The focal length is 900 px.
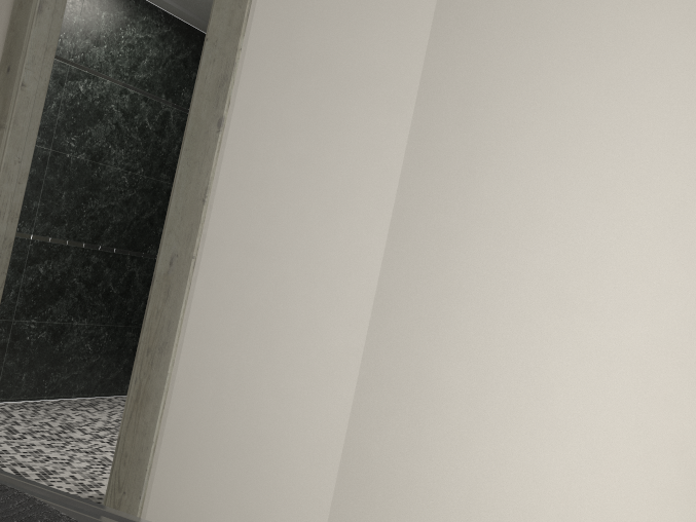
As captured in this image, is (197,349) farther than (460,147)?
Yes

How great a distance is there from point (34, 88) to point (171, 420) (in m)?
1.82

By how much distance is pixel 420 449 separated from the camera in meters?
2.97

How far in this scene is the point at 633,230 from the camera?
263 centimetres

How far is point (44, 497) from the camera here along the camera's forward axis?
2.37 meters

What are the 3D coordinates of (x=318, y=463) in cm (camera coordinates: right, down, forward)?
(-10, 71, 320)

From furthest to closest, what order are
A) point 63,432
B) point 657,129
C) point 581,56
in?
point 63,432 > point 581,56 > point 657,129

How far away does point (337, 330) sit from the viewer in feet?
10.6

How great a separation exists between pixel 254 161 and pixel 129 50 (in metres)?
3.33

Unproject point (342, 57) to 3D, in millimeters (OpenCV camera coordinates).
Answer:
(-13, -746, 3325)

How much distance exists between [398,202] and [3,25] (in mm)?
2388

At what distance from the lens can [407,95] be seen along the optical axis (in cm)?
319

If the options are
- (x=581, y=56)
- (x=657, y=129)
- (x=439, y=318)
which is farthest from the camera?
(x=439, y=318)

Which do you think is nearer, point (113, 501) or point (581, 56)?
point (581, 56)

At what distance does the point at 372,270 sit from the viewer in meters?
3.18

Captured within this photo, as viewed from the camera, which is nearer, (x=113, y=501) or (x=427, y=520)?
(x=427, y=520)

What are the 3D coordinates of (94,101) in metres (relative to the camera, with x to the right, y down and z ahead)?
(-1.64, -1.05, 6.21)

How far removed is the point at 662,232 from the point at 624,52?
0.59 metres

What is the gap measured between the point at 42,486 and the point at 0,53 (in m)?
2.67

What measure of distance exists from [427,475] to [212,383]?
3.07 feet

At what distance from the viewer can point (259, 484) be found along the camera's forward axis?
3299mm

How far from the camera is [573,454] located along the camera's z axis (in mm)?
2651

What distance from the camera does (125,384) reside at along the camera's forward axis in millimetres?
6990
